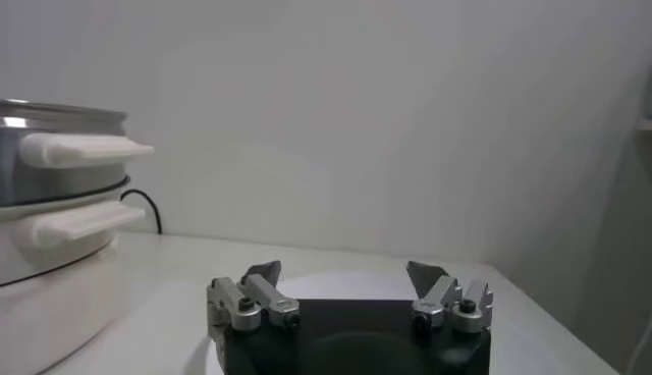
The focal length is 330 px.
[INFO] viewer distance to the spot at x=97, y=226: 26.7 centimeters
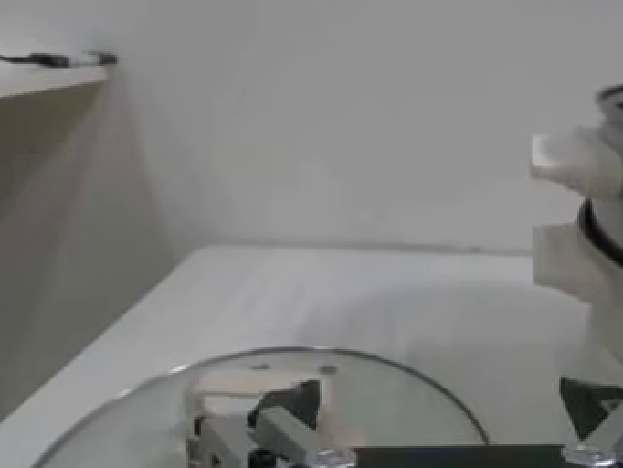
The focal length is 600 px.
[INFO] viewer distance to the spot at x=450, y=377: 45.2 centimeters
